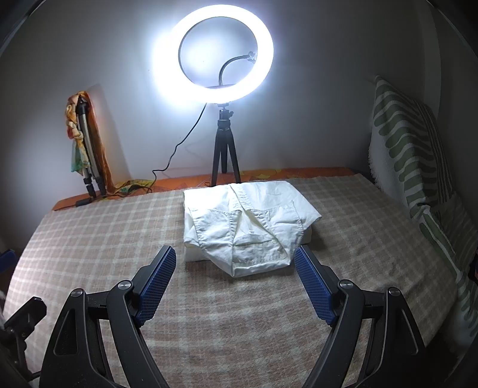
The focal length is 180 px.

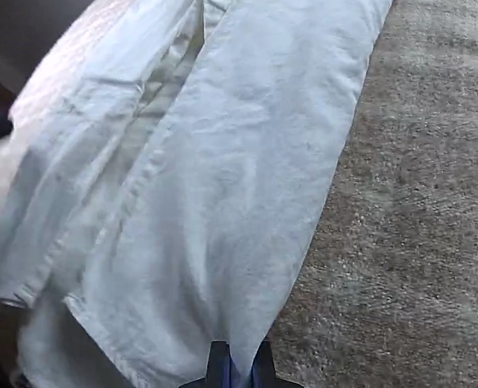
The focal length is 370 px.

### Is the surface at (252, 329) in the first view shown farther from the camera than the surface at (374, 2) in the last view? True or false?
true

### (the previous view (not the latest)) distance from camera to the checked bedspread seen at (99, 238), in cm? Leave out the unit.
33

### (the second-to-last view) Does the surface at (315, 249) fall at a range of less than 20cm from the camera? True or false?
false

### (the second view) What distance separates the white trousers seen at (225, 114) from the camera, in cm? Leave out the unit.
17

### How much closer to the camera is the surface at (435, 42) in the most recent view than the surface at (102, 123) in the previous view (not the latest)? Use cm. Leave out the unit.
25

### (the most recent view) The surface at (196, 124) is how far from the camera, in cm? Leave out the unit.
17

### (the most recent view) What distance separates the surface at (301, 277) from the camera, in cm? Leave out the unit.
12

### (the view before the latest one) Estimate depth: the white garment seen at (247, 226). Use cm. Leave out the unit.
32

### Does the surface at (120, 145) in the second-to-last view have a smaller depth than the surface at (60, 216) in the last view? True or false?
false

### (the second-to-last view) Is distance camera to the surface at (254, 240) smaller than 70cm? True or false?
true

